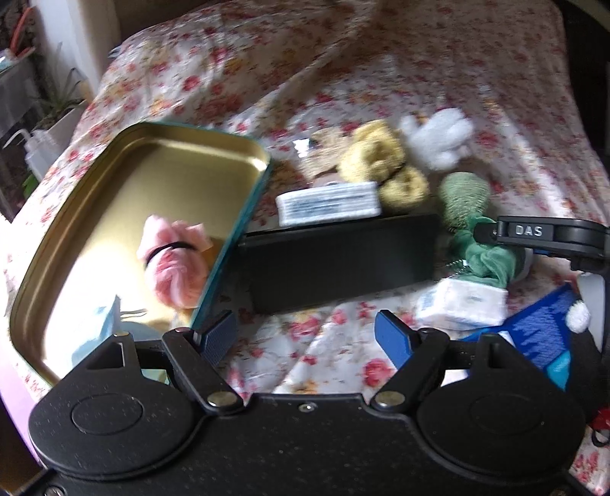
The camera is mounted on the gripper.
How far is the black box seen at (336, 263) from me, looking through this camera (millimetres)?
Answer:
220 mm
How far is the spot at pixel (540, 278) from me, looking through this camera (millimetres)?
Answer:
243 mm
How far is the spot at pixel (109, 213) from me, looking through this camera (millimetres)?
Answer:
257 mm
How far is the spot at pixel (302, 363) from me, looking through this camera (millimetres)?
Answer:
208 mm
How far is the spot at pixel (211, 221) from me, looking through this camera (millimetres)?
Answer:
264 mm
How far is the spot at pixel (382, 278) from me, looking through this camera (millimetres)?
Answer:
234 mm
